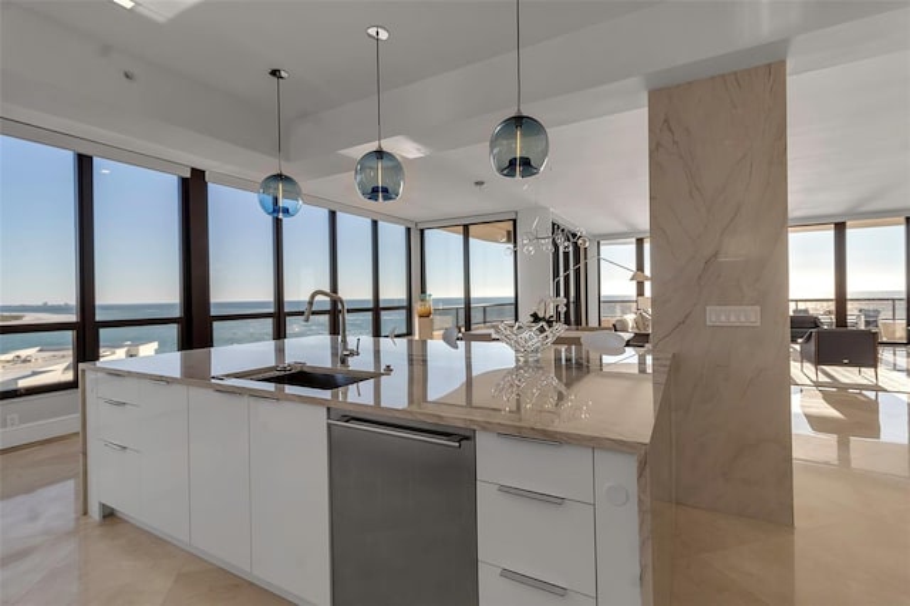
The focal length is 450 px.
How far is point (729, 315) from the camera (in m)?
2.487
